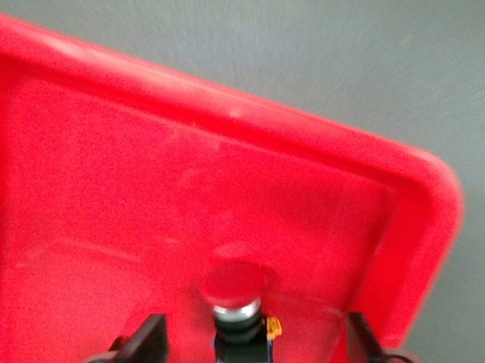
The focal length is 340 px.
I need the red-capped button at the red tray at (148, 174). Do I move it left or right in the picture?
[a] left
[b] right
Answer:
a
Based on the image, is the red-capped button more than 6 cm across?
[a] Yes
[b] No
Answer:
b
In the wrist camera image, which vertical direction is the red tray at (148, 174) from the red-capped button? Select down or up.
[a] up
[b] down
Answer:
a
